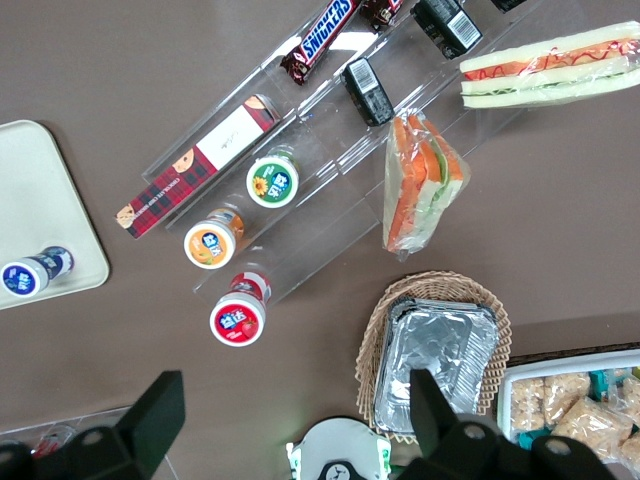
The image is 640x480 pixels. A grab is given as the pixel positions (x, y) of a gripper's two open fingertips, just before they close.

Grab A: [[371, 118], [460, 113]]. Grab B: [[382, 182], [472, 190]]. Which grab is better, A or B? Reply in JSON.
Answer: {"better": "B", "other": "misses"}

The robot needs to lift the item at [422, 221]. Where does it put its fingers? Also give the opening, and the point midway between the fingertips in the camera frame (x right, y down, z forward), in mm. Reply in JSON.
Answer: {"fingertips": [[383, 191], [478, 180]], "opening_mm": 89, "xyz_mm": [99, -51, 359]}

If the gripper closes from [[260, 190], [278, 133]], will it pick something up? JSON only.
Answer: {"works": false, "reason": "finger_hits_object"}

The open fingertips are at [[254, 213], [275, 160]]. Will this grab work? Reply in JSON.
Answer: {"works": false, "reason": "finger_hits_object"}

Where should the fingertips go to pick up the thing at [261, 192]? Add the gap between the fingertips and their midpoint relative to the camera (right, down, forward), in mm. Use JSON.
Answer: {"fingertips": [[249, 157], [300, 200]], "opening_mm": 79, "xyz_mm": [-59, -74, 467]}

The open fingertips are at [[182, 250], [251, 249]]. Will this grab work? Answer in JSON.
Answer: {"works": true}

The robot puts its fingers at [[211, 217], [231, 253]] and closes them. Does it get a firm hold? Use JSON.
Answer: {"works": false, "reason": "too_narrow"}

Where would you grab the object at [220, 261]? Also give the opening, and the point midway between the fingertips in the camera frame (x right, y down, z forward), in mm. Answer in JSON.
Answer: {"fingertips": [[190, 217], [241, 260]], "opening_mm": 78, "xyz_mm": [-130, -2, 463]}

